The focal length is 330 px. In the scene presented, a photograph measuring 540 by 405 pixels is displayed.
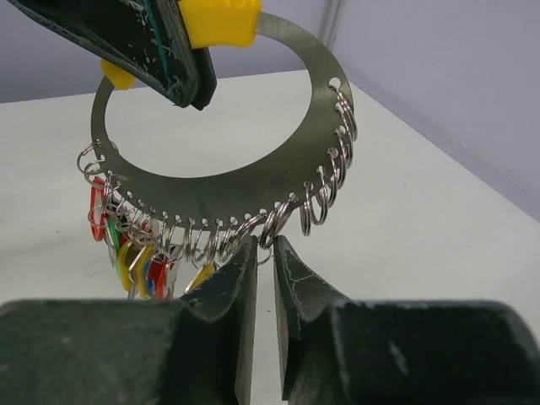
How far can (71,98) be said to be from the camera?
1.785 ft

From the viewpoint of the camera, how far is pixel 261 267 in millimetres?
370

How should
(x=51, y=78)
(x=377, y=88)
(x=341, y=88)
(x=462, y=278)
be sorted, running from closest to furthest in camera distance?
(x=341, y=88)
(x=462, y=278)
(x=51, y=78)
(x=377, y=88)

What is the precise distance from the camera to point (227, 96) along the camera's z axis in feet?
2.042

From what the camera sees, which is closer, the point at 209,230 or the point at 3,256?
the point at 209,230

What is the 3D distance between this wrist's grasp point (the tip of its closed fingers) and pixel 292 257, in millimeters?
39

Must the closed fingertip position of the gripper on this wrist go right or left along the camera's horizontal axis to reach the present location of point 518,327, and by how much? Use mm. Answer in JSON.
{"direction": "right", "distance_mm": 26}

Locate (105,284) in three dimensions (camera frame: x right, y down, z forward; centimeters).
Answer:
(-16.5, 8.1, 32.8)

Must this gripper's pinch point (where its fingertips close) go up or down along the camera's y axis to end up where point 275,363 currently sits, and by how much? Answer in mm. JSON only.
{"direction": "down", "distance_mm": 129}

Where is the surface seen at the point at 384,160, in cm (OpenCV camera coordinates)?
(19.3, -7.2, 55.5)

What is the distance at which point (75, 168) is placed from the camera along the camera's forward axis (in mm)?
433

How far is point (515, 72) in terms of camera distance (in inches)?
19.80

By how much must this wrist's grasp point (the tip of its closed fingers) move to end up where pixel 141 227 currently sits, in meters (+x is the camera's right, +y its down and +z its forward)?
(-0.061, -0.005, 0.011)

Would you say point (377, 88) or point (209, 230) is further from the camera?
point (377, 88)

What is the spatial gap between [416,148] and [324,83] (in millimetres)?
535

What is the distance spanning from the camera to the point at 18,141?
1.487 feet

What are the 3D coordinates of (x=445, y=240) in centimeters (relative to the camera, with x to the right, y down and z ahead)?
(23.8, 5.0, 44.3)

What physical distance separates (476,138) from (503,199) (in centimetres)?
11.9

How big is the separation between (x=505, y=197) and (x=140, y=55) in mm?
613

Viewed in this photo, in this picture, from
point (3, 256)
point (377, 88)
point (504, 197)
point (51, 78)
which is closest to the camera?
point (3, 256)

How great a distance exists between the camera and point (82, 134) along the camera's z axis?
0.483 meters

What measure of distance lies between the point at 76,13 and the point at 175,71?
0.153ft

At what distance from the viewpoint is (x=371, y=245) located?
418 mm

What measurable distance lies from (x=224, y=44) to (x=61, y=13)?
2.58 inches

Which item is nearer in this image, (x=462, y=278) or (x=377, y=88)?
(x=462, y=278)

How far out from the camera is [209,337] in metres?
0.046

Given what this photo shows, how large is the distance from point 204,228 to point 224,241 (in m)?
0.011
